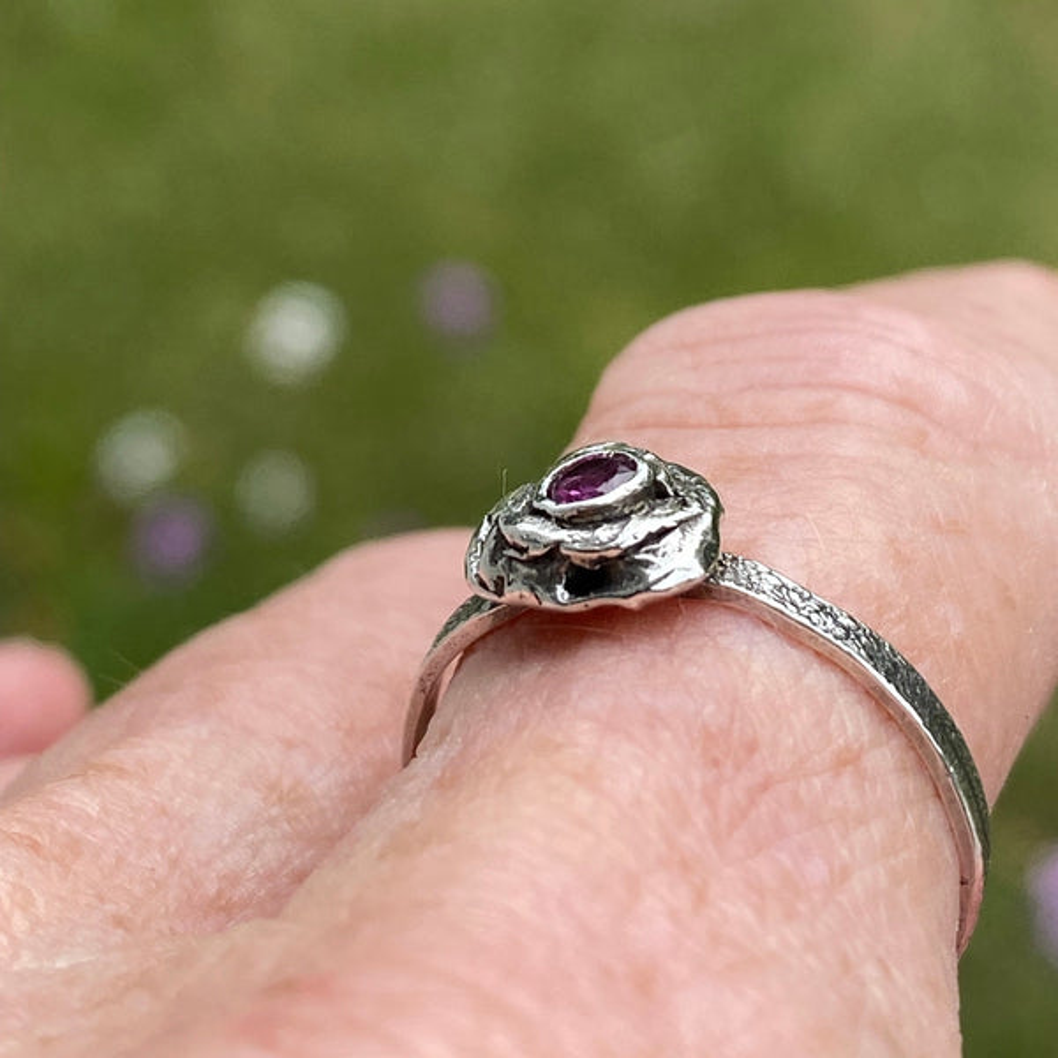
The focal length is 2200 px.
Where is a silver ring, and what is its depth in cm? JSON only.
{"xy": [679, 554], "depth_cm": 6.9}
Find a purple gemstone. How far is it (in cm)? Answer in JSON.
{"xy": [591, 476], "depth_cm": 7.0}
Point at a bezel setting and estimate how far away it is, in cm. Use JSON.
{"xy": [598, 535], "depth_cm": 6.8}
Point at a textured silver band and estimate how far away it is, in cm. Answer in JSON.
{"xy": [796, 625], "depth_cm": 7.0}
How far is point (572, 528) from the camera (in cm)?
6.8
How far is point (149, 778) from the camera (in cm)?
8.0
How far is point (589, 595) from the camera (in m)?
0.068
